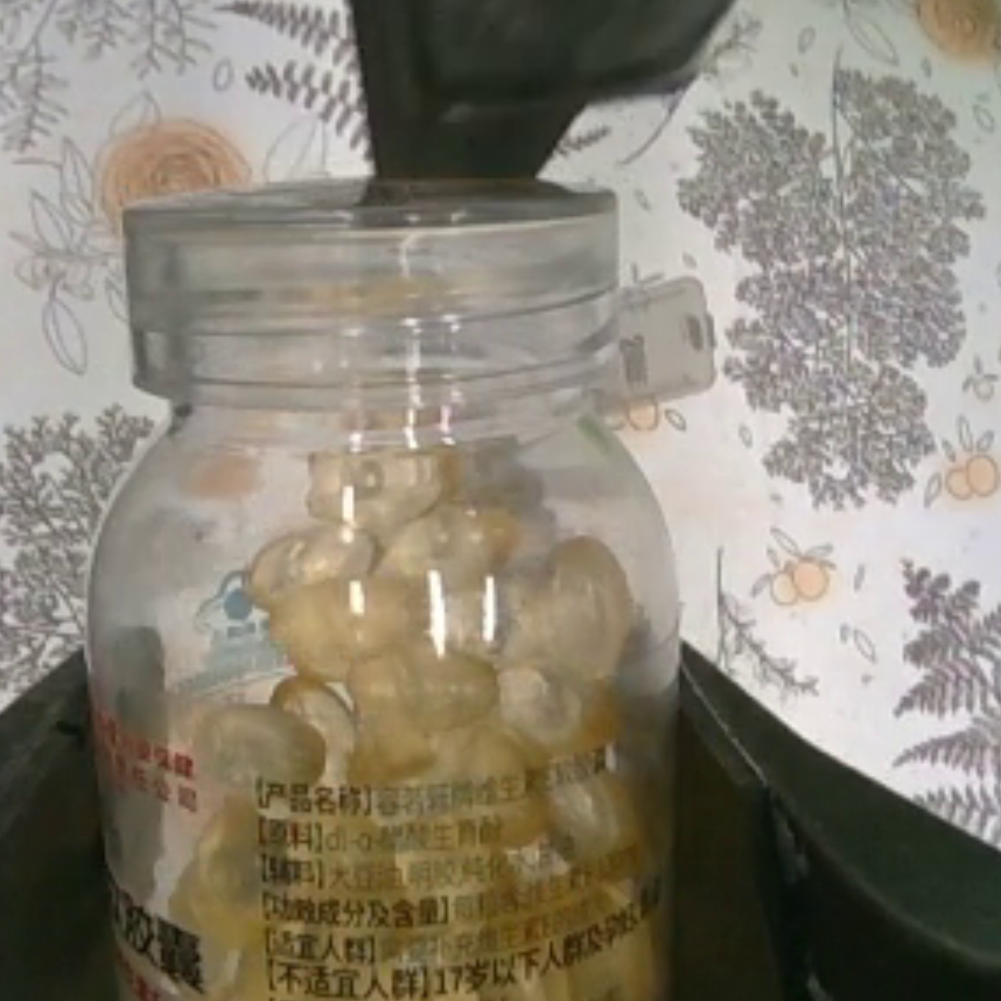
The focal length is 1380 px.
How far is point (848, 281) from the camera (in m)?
0.38
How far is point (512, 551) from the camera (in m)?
0.10
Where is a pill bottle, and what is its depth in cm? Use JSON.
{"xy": [390, 610], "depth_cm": 9.7}
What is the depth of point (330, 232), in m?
0.09
